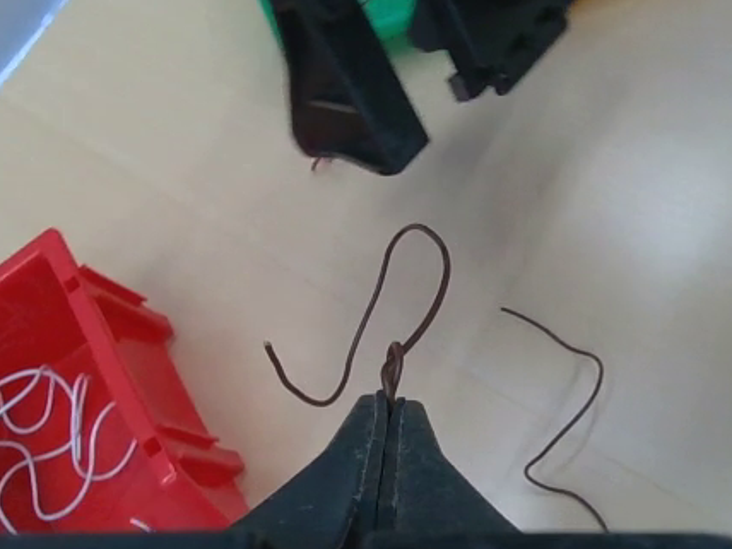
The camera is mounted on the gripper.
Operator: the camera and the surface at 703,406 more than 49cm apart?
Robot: No.
